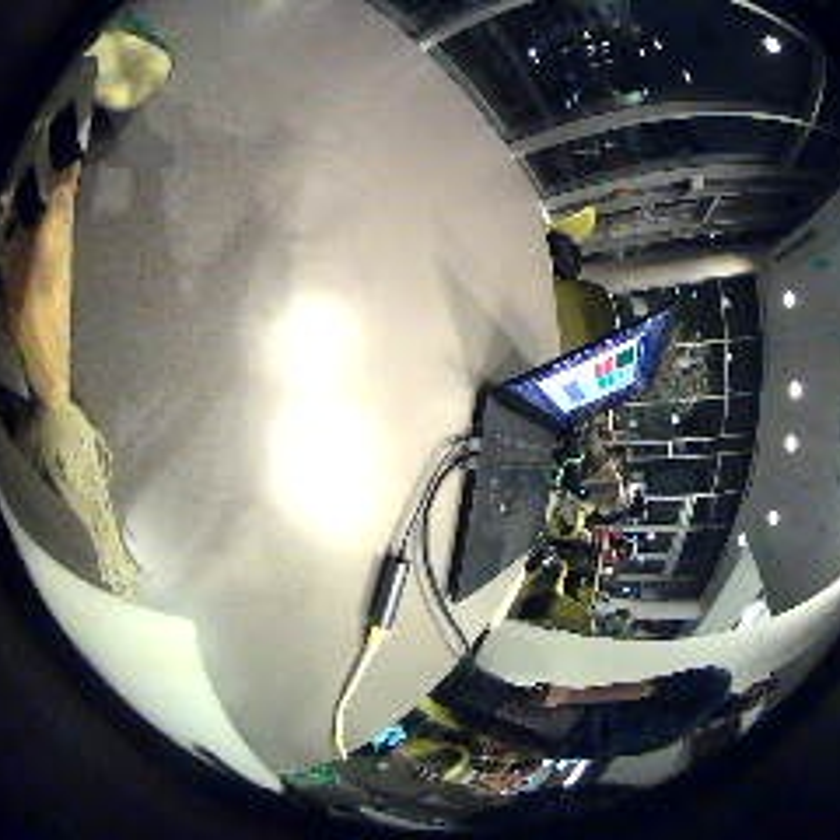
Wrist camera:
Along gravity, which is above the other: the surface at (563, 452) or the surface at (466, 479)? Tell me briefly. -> It's the surface at (563, 452).
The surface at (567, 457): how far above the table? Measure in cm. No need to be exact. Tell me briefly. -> It's 4cm up.
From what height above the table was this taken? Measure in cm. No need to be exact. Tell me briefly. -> The camera is at 15cm.
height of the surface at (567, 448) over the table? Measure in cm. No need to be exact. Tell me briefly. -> Its height is 4cm.
